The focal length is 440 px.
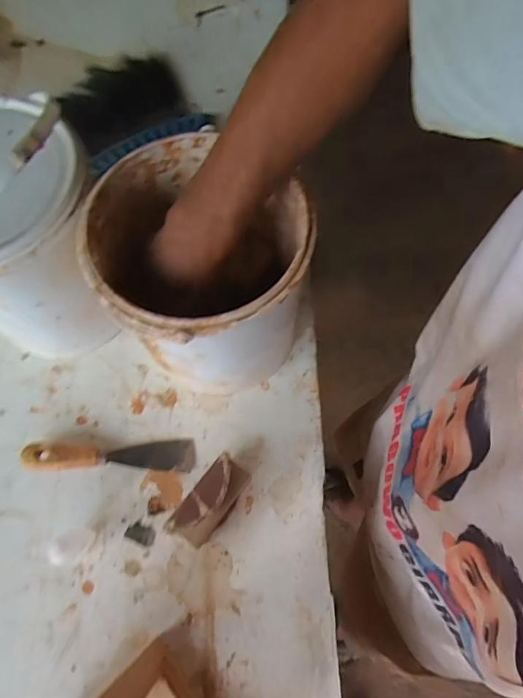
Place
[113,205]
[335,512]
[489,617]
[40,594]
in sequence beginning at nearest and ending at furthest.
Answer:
[489,617], [113,205], [40,594], [335,512]

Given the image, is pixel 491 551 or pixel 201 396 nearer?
pixel 491 551

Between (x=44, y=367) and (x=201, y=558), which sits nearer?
(x=201, y=558)

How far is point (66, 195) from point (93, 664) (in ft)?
1.354

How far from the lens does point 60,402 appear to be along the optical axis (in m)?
0.484

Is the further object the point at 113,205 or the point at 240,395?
the point at 240,395

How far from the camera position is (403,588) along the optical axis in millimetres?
499

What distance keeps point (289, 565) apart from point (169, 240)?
1.055ft

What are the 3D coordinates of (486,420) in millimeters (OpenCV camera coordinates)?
(136, 43, 266)

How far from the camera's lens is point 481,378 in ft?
0.998

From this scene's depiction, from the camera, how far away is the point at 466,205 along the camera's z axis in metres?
1.240

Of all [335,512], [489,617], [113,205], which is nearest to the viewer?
[489,617]

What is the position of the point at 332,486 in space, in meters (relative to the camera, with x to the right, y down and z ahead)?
(0.203, 0.391, 1.247)

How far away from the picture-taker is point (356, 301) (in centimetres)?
145.1

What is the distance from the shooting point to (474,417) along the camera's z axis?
0.942ft

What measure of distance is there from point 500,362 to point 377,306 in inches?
47.41

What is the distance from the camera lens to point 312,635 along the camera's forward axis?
0.403 m

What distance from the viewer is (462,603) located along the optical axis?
34.2 cm

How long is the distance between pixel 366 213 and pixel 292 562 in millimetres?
1086

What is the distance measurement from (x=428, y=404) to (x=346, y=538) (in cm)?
93.0

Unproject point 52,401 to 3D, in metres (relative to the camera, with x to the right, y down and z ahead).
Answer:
(-0.233, 0.058, 0.484)

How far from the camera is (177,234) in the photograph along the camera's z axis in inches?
13.18

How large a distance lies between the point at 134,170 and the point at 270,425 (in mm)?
280
